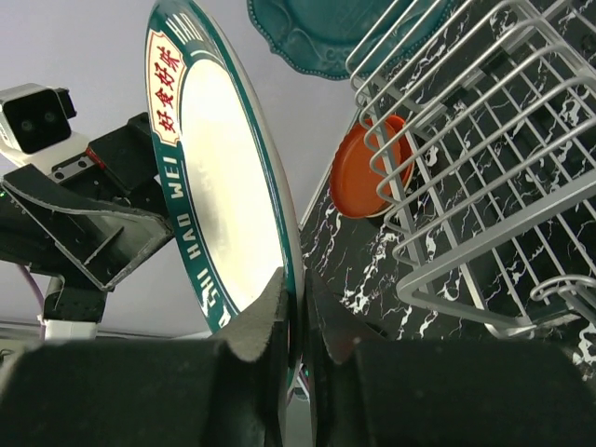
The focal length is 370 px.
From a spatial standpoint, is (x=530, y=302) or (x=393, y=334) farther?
(x=393, y=334)

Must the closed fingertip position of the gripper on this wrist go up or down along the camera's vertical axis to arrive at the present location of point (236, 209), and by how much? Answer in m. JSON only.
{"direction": "up", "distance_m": 0.029}

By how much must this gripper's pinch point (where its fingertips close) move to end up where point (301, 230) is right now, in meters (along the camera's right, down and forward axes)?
(0.001, -0.013, 0.666)

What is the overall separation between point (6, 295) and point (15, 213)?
58.7 cm

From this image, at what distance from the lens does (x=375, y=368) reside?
0.119 feet

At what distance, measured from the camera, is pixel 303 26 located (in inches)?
14.26

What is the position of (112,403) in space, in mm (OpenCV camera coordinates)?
(-16, 15, 30)

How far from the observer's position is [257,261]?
0.199m

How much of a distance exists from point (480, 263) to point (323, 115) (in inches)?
19.51

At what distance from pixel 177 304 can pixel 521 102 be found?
791 millimetres

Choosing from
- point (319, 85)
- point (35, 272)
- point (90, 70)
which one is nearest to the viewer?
point (35, 272)

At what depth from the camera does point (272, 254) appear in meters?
0.179

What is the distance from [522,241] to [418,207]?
0.545 ft

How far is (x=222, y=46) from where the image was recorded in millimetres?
118

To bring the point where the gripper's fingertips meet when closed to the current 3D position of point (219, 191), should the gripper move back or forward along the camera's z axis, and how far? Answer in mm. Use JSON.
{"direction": "forward", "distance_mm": 71}

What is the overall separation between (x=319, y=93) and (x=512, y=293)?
56.3 centimetres

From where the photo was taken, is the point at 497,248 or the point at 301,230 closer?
the point at 497,248

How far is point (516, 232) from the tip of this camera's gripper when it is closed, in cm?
11.9

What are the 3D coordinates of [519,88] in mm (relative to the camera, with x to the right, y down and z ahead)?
(282, -180, 468)

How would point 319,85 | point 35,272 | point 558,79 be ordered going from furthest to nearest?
point 319,85 > point 558,79 > point 35,272

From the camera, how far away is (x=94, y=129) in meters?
0.643

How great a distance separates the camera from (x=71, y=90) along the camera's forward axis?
60.5 cm

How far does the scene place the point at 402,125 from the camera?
548 mm

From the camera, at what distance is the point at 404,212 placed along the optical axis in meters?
0.303

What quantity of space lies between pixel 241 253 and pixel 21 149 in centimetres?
20.0

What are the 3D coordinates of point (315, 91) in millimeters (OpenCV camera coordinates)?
(29, -291, 780)

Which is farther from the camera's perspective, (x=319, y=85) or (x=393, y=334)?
(x=319, y=85)
